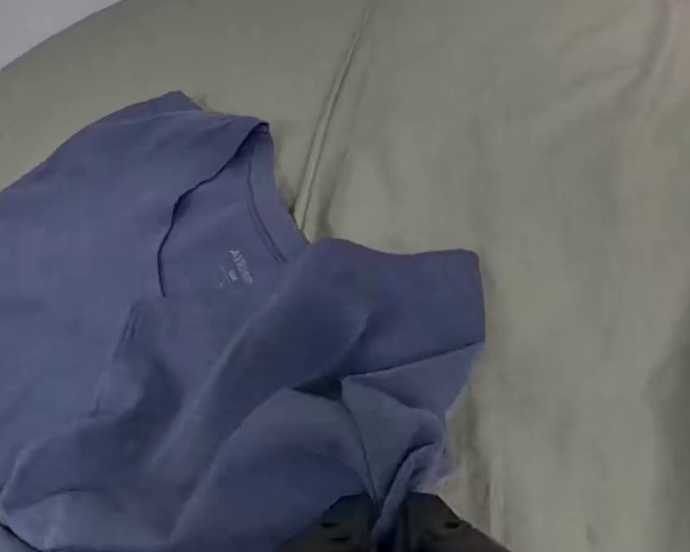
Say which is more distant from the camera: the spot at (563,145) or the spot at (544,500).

The spot at (563,145).

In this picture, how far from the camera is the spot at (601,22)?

32.1 centimetres.

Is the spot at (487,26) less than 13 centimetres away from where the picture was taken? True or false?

False.

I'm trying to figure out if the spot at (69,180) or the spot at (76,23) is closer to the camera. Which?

The spot at (69,180).

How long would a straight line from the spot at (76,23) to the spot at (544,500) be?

112.8 centimetres.

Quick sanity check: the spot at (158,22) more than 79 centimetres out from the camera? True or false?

False.

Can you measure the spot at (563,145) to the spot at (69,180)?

33.1 centimetres.

